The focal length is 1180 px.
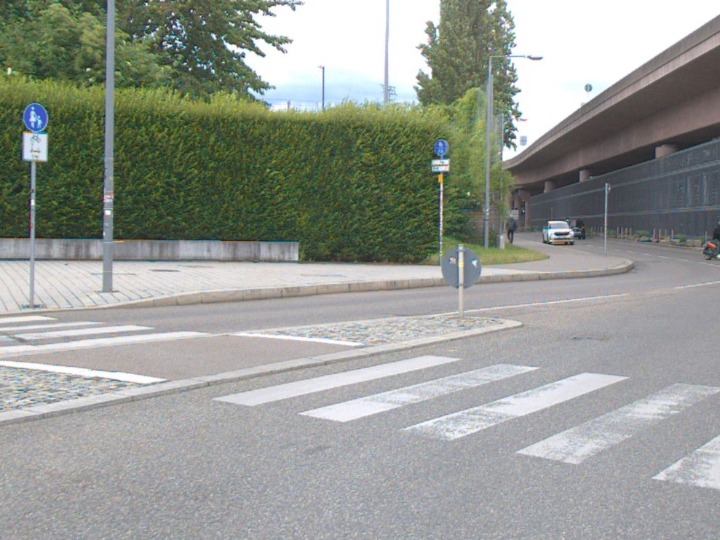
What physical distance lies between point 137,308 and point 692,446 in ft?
38.9

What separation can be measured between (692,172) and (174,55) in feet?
164

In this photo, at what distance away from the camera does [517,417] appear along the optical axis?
913 cm

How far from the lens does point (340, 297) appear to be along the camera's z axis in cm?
2168

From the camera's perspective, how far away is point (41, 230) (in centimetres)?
2815

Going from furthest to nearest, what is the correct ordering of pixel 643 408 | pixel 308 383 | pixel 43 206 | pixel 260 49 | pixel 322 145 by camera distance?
1. pixel 260 49
2. pixel 322 145
3. pixel 43 206
4. pixel 308 383
5. pixel 643 408

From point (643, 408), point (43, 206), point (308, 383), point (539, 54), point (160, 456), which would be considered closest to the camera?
point (160, 456)

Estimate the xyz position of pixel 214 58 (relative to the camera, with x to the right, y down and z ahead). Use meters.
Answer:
(-4.13, -5.73, 33.26)

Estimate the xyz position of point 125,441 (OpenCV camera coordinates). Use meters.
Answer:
(-1.57, 1.09, 7.90)

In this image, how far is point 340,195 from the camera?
3084 centimetres

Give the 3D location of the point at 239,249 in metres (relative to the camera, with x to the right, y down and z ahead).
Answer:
(-3.05, -0.50, 29.65)

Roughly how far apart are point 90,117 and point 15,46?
3949mm

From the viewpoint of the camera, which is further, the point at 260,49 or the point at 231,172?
the point at 260,49

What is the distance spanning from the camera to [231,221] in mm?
29760

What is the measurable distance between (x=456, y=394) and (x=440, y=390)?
0.74 ft

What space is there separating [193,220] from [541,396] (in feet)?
66.2

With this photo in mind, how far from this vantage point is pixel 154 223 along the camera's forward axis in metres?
29.1

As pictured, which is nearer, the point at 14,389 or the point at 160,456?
the point at 160,456

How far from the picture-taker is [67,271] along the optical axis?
956 inches

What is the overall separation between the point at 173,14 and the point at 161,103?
3.77 m

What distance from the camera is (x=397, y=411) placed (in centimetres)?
932

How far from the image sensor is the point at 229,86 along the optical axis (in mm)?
33329

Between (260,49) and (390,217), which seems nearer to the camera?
(390,217)
